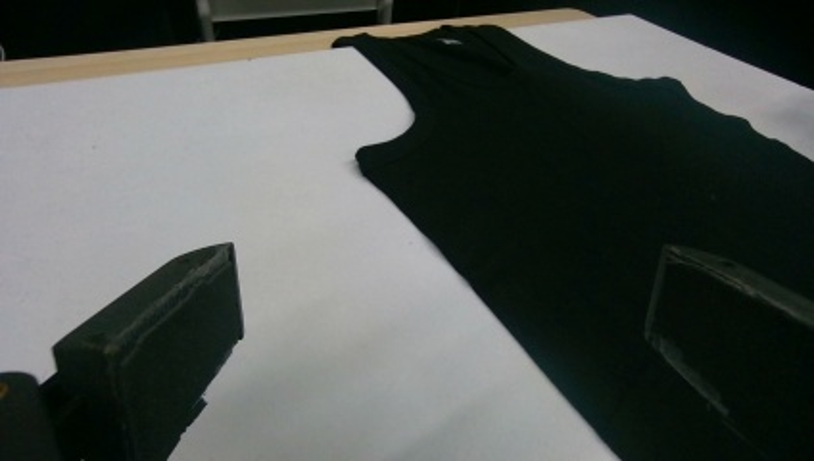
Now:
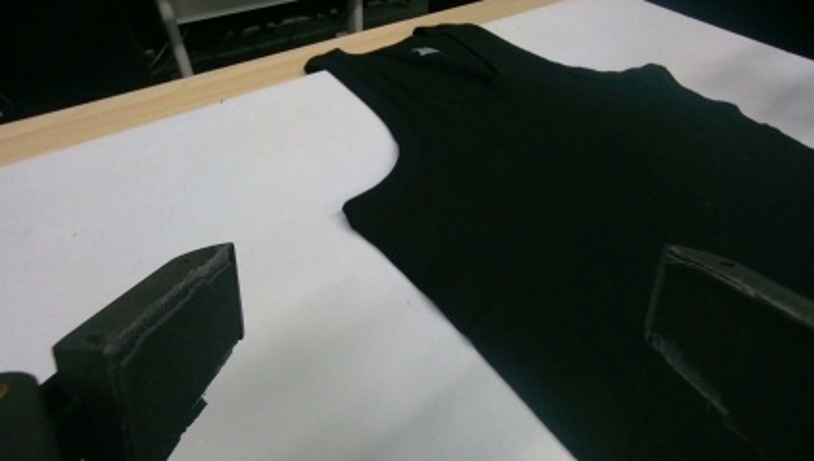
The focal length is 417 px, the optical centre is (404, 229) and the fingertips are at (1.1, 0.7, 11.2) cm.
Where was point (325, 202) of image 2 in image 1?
[340, 150]
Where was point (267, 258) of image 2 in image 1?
[279, 189]
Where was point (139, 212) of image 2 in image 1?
[158, 137]
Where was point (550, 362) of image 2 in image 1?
[547, 311]
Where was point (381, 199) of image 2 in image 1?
[394, 153]
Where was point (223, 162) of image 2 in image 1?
[245, 106]
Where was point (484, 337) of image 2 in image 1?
[482, 280]
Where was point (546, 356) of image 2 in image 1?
[543, 306]
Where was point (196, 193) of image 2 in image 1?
[217, 128]
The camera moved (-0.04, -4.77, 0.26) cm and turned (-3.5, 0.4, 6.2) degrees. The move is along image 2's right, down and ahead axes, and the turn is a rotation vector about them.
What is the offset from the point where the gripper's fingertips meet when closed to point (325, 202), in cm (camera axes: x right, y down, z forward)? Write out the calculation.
In image 1: (340, 150)
Lens distortion: small
Corrected for the turn = (340, 150) rotated by (3.5, -0.4, -6.2) degrees = (326, 131)
Shift in y = 131 - 202 = -71 px
Pixels from centre = 131 - 229 = -98 px
Depth = (focal length × move down - pixels from centre × move ahead) / shift = (417 × (-4.77) - (-98) × 0.26) / (-71) = (-1989.09 - (-25.48)) / (-71) = -1963.61 / (-71) = 27.7 cm
Right of the camera = (x - centre x) × depth / focal length = (325 - 404) × 27.7 / 417 = -5.2 cm
Down from the camera = (y - centre y) × depth / focal length = (202 - 229) × 27.7 / 417 = -1.8 cm
From the fingertips = (right, down, depth) - fingertips = (-5.2, -1.8, 27.7) - (1.1, 0.7, 11.2) = (-6.3, -2.5, 16.5) cm
Between the fingers? no
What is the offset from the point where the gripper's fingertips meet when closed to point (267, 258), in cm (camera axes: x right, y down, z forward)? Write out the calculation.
In image 1: (279, 189)
Lens distortion: small
Corrected for the turn = (279, 189) rotated by (3.5, -0.4, -6.2) degrees = (270, 177)
Shift in y = 177 - 258 = -81 px
Pixels from centre = 177 - 229 = -52 px
Depth = (focal length × move down - pixels from centre × move ahead) / shift = (417 × (-4.77) - (-52) × 0.26) / (-81) = (-1989.09 - (-13.52)) / (-81) = -1975.57 / (-81) = 24.4 cm
Right of the camera = (x - centre x) × depth / focal length = (267 - 404) × 24.4 / 417 = -8.0 cm
Down from the camera = (y - centre y) × depth / focal length = (258 - 229) × 24.4 / 417 = 1.7 cm
From the fingertips = (right, down, depth) - fingertips = (-8.0, 1.7, 24.4) - (1.1, 0.7, 11.2) = (-9.1, 1.0, 13.2) cm
Between the fingers? no
